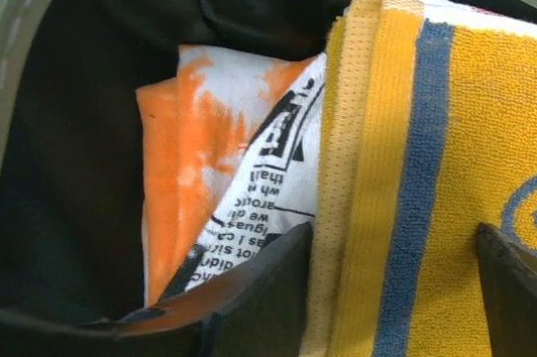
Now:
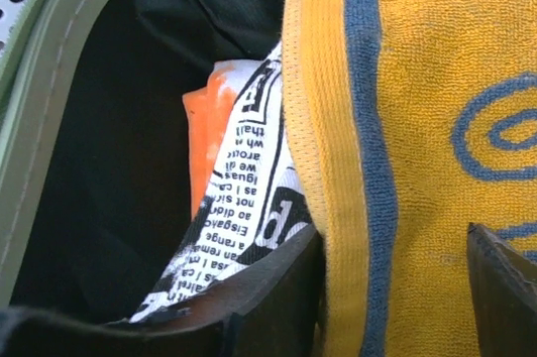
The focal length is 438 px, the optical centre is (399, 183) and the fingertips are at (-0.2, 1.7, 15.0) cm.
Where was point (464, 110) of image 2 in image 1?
[520, 189]
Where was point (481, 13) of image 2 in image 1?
out of view
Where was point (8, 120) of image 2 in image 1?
out of view
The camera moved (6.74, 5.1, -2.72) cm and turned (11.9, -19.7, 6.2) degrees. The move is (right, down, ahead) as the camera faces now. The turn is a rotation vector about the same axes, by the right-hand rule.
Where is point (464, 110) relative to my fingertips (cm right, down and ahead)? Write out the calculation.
In image 1: (520, 189)
Lens distortion: small
Without the rotation = (520, 189) rotated by (-11.9, 19.7, -6.2) degrees = (719, 267)
Disparity in x = 719 - 464 = 255 px
Pixels from centre = 719 - 399 = 320 px
Depth = (focal length * move right - pixels from centre * move ahead) / disparity = (438 * 6.74 - 320 * (-2.72)) / 255 = (2952.12 - (-870.4)) / 255 = 3822.52 / 255 = 15.0 cm
Right of the camera = (x - centre x) * depth / focal length = (464 - 399) * 15.0 / 438 = 2.2 cm
Down from the camera = (y - centre y) * depth / focal length = (110 - 183) * 15.0 / 438 = -2.5 cm
From the fingertips = (right, down, depth) - fingertips = (2.2, -2.5, 15.0) - (-0.2, 1.7, 15.0) = (2.4, -4.2, 0.0) cm
Is that point where the fingertips would close? no
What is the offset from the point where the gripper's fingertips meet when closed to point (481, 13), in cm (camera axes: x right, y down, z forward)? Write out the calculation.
In image 1: out of view, so can't triangulate
Depth by eye: about 14.8 cm
Right of the camera = (x - centre x) * depth / focal length = (481 - 399) * 14.8 / 438 = 2.8 cm
Down from the camera = (y - centre y) * depth / focal length = (13 - 183) * 14.8 / 438 = -5.7 cm
From the fingertips = (right, down, depth) - fingertips = (2.8, -5.7, 14.8) - (-0.2, 1.7, 15.0) = (3.0, -7.4, -0.2) cm
Is that point where the fingertips would close? no
